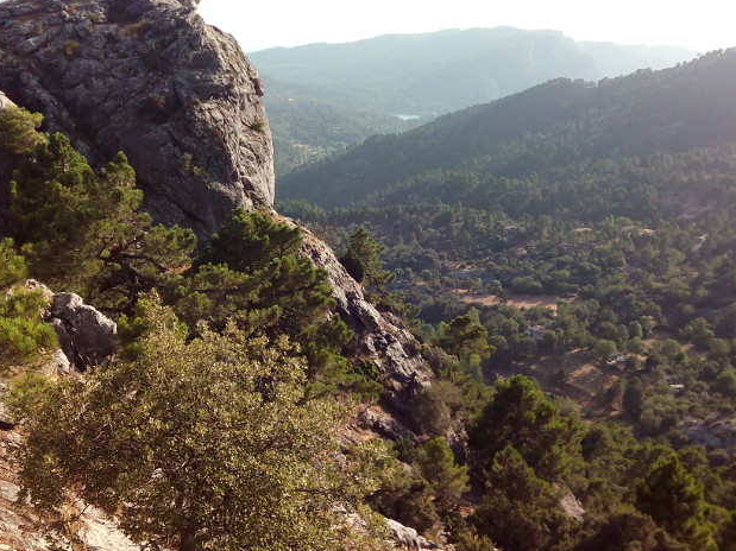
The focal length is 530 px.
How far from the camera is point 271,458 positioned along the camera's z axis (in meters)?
9.98

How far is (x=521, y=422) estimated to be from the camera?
39648mm

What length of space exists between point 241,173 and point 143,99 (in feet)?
35.1

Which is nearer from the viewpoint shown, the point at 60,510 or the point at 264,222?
the point at 60,510

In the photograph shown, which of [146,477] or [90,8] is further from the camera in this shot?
[90,8]

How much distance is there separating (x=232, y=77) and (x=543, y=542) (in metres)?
48.3

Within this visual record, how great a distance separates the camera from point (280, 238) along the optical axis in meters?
38.9

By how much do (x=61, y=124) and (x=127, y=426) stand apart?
43.0m

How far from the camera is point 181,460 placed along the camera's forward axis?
9.89 meters

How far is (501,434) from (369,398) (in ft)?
34.4

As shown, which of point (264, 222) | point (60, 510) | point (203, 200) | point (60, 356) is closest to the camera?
point (60, 510)

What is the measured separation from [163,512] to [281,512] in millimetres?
2089

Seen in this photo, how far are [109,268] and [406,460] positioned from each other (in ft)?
76.4

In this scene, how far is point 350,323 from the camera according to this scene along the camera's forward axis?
1884 inches

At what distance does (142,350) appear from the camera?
11521 millimetres

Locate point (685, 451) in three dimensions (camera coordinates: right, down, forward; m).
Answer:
(27.17, 15.06, 44.93)

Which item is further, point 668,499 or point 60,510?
point 668,499

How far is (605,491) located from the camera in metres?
34.1

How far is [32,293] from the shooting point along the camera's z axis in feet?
44.1

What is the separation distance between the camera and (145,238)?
32.5m

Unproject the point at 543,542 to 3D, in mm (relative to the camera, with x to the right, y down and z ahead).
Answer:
(8222, 12412, 24869)

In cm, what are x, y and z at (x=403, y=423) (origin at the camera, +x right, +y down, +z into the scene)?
(298, 1216, 4397)

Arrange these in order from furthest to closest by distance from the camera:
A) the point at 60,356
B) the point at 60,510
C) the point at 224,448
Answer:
1. the point at 60,356
2. the point at 60,510
3. the point at 224,448
